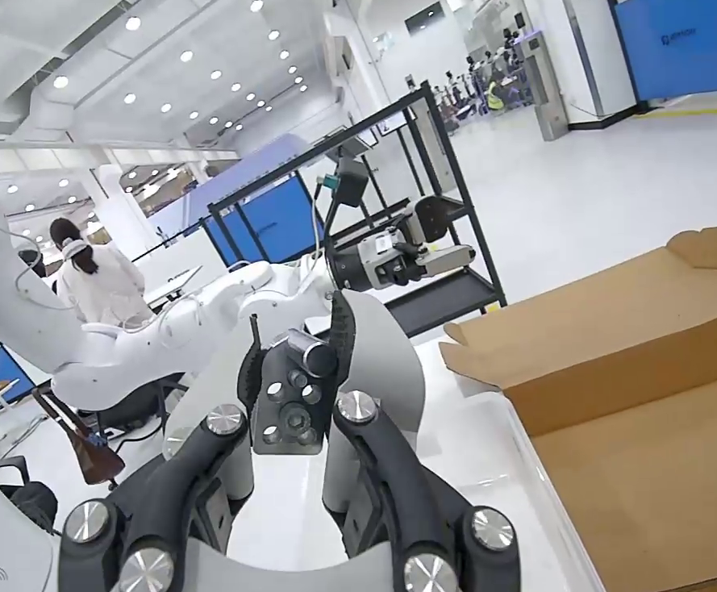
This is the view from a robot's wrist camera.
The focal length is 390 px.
1. For this photo, is the spot at (35,134) or the spot at (694,440) closer to the camera?
The spot at (694,440).
2. In this picture, how far from the camera is the spot at (97,102)?
About 422 cm.
3. What's the distance to the spot at (4,135) from the camera position?
About 379 cm.
4. Depth of the spot at (589,524) from the viewer?
About 33 cm.
